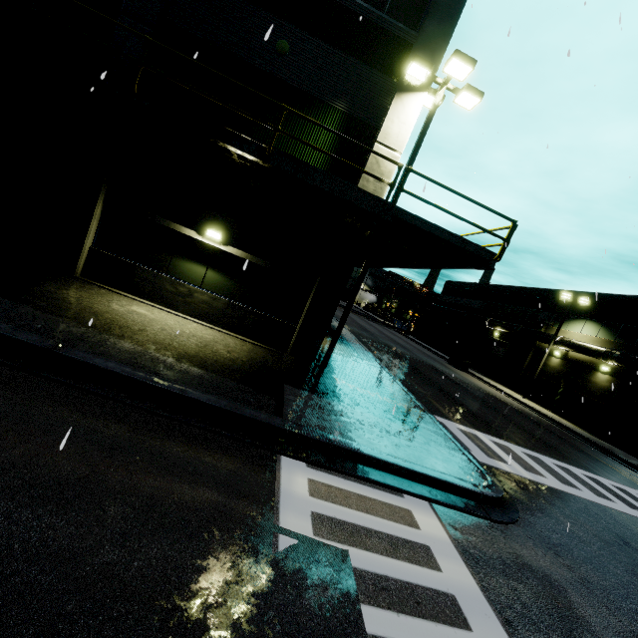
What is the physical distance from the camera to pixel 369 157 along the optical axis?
10211 millimetres

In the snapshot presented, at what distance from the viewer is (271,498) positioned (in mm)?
4305

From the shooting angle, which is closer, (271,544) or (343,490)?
(271,544)

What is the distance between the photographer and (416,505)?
5551 mm

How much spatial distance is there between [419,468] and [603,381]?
2710cm

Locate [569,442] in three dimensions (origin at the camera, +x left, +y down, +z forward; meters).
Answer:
(-14.21, 6.98, 18.08)

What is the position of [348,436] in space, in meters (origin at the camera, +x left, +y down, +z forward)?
(-0.60, 2.39, 6.51)

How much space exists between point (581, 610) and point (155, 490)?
623 centimetres

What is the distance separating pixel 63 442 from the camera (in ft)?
11.6

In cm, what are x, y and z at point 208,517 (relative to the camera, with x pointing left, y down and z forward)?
(125, 226, 362)

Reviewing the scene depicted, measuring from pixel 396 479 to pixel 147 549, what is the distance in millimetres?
4361

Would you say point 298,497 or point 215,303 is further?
point 215,303

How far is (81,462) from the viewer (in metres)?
3.65

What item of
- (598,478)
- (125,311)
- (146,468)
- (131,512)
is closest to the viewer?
(131,512)

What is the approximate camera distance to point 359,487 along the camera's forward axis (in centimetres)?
538

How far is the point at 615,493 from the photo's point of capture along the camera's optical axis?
37.6 feet

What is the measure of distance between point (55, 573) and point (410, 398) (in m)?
10.7

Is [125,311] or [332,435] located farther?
[125,311]

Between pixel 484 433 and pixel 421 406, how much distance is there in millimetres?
3367

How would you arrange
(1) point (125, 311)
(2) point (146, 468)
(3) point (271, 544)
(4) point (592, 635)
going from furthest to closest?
(1) point (125, 311)
(4) point (592, 635)
(2) point (146, 468)
(3) point (271, 544)

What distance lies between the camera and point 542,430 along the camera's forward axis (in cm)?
1831

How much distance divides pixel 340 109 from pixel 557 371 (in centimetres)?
2989

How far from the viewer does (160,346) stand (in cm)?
780
